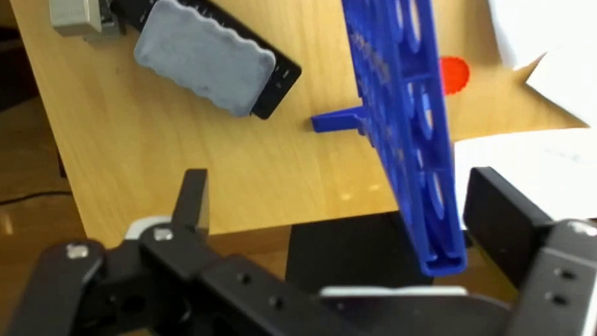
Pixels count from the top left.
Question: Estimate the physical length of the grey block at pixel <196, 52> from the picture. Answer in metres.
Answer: 0.102 meters.

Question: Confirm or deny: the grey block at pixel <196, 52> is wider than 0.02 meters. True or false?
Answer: True

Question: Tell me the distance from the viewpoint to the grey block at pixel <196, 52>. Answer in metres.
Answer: It's roughly 0.369 meters from the lens.

